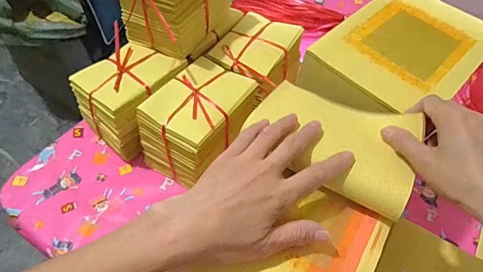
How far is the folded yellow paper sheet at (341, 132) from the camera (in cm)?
36.7
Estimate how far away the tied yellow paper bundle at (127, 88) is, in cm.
65.6
